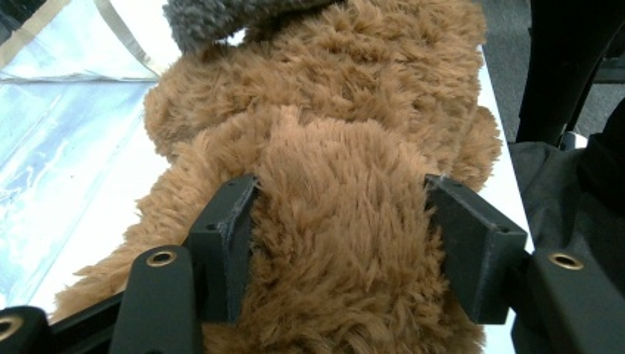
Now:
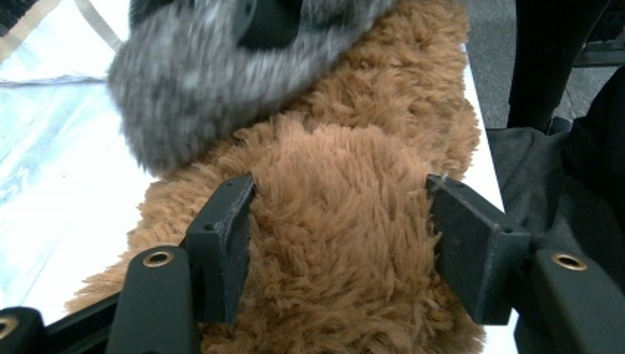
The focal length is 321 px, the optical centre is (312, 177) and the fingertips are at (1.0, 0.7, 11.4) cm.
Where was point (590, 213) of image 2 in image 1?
[608, 231]
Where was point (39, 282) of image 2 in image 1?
[45, 282]
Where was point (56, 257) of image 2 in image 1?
[63, 258]
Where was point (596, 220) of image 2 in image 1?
[616, 239]
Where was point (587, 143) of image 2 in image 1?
[605, 160]
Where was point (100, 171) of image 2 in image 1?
[110, 173]
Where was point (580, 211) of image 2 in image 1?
[597, 229]
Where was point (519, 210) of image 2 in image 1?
[533, 225]
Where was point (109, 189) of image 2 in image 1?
[118, 191]
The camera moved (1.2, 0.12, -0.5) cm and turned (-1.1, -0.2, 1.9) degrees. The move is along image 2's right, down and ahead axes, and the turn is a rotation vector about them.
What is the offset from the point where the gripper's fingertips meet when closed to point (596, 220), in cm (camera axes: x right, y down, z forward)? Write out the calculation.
In image 1: (616, 239)
Lens distortion: small
With the camera's turn undone = (616, 239) rotated by (1.1, 0.2, -1.9) degrees = (619, 223)
Parallax in x = 619 - 596 = 23 px
Pixels from centre = 619 - 312 = 307 px
Depth = (focal length * move right - pixels from centre * move ahead) / parallax = (321 * 1.2 - 307 * (-0.5)) / 23 = (385.2 - (-153.5)) / 23 = 538.7 / 23 = 23.4 cm
Right of the camera ≈ 20.9 cm
Down from the camera ≈ 3.2 cm
From the fingertips = (right, down, depth) - fingertips = (20.9, 3.2, 23.4) - (1.0, 0.7, 11.4) = (19.9, 2.5, 12.0) cm
Between the fingers? no
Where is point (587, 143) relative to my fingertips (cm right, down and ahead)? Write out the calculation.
In image 1: (605, 160)
Lens distortion: small
With the camera's turn undone = (605, 160) rotated by (1.1, 0.2, -1.9) degrees = (607, 144)
Parallax in x = 607 - 587 = 20 px
Pixels from centre = 607 - 312 = 295 px
Depth = (focal length * move right - pixels from centre * move ahead) / parallax = (321 * 1.2 - 295 * (-0.5)) / 20 = (385.2 - (-147.5)) / 20 = 532.7 / 20 = 26.6 cm
Right of the camera ≈ 23.0 cm
Down from the camera ≈ -2.8 cm
From the fingertips = (right, down, depth) - fingertips = (23.0, -2.8, 26.6) - (1.0, 0.7, 11.4) = (22.0, -3.5, 15.2) cm
Between the fingers? no
